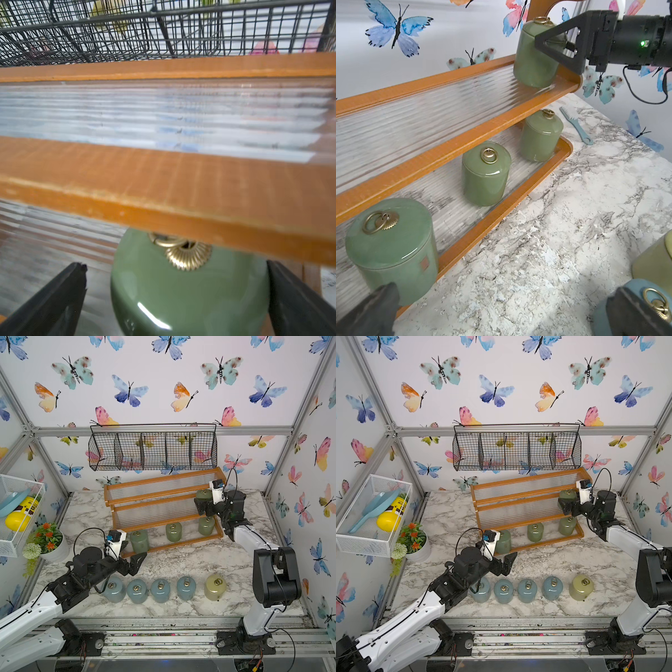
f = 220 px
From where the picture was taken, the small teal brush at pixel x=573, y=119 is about 65.0 cm away.
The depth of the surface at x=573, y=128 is 62.1 cm.
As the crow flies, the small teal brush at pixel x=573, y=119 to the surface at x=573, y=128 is 4.2 cm.
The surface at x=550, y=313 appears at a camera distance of 29.9 cm.
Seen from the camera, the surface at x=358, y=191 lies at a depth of 18.4 cm.
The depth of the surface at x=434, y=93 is 31.6 cm.
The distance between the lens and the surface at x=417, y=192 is 37.9 cm.
